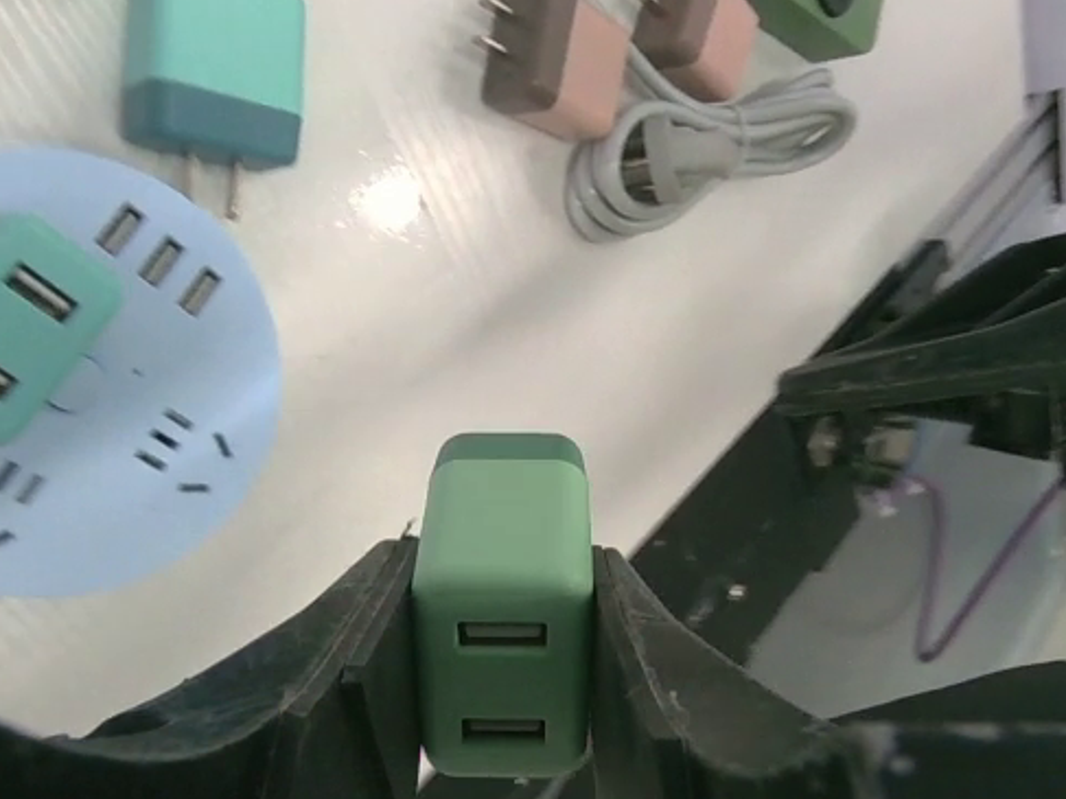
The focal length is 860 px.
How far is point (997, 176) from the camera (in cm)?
61.2
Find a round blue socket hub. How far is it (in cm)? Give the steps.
Position in the image: (145, 449)
Opposite edges: (51, 149), (51, 596)
Size in pixels = 596 − 149 = 447 px
Real size ≈ 10.5 cm
Distance from the camera = focal length × real size / size in pixels = 860 × 10.5 / 447 = 20.2 cm
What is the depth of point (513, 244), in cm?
32.3
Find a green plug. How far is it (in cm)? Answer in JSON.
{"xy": [502, 587], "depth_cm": 11.9}
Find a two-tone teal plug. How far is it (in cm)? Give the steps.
Position in the image: (213, 51)
Opposite edges: (123, 77), (302, 90)
Size in pixels = √((302 − 123)² + (90 − 77)²) = 179 px
Real size ≈ 4.4 cm
Distance from the camera = focal length × real size / size in pixels = 860 × 4.4 / 179 = 21.1 cm
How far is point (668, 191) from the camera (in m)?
0.322
